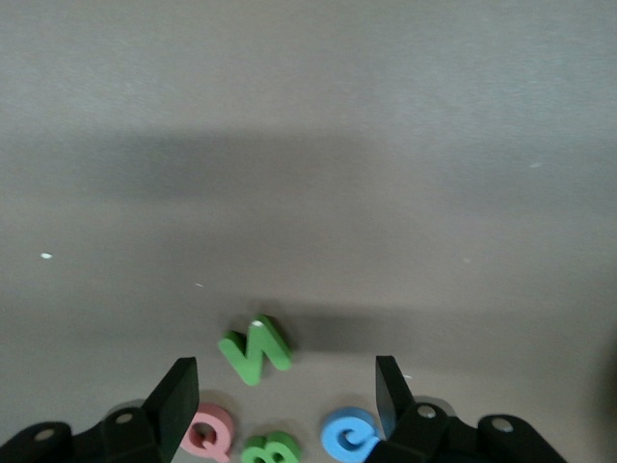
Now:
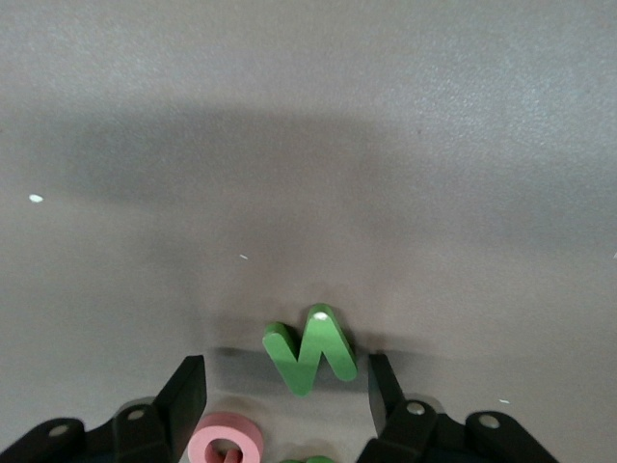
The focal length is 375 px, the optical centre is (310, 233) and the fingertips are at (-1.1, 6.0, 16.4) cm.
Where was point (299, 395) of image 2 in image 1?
[251, 384]
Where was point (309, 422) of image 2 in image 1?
[265, 403]
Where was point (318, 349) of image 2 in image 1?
[259, 348]
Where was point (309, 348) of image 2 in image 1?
[253, 348]
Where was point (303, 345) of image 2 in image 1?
[248, 346]
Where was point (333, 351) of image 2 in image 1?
[270, 349]
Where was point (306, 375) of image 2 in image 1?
[253, 368]
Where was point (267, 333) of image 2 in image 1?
[221, 339]
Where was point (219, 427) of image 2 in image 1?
[196, 413]
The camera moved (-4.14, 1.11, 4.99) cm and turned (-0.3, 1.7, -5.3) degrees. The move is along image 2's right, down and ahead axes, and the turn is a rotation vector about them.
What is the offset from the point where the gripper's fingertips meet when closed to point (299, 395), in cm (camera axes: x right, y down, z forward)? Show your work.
In image 1: (251, 384)
Lens distortion: small
Corrected for the turn = (251, 384) rotated by (0.3, -1.7, 5.3) degrees = (226, 376)
Disparity in x = 226 − 299 = -73 px
Pixels from centre = 226 − 310 = -84 px
Depth = (focal length × move right − pixels from centre × move ahead) / disparity = (375 × (-4.14) − (-84) × 4.99) / (-73) = (-1552.5 − (-419.16)) / (-73) = -1133.34 / (-73) = 15.5 cm
Right of the camera = (x − centre x) × depth / focal length = (299 − 310) × 15.5 / 375 = -0.5 cm
Down from the camera = (y − centre y) × depth / focal length = (395 − 233) × 15.5 / 375 = 6.7 cm
Offset = (right, down, depth) − fingertips = (-0.5, 6.7, 15.5) − (-1.1, 6.0, 16.4) = (0.6, 0.7, -0.9) cm
If I closed now, would that point be between the fingertips? yes
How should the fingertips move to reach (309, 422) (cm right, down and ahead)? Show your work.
In image 1: (265, 403)
Lens distortion: small
Corrected for the turn = (265, 403) rotated by (0.3, -1.7, 5.3) degrees = (238, 396)
Disparity in x = 238 − 309 = -71 px
Pixels from centre = 238 − 310 = -72 px
Depth = (focal length × move right − pixels from centre × move ahead) / disparity = (375 × (-4.14) − (-72) × 4.99) / (-71) = (-1552.5 − (-359.28)) / (-71) = -1193.22 / (-71) = 16.8 cm
Right of the camera = (x − centre x) × depth / focal length = (309 − 310) × 16.8 / 375 = 0.0 cm
Down from the camera = (y − centre y) × depth / focal length = (422 − 233) × 16.8 / 375 = 8.5 cm
Offset = (right, down, depth) − fingertips = (0.0, 8.5, 16.8) − (-1.1, 6.0, 16.4) = (1.1, 2.5, 0.4) cm
If I closed now, would that point be between the fingertips? no
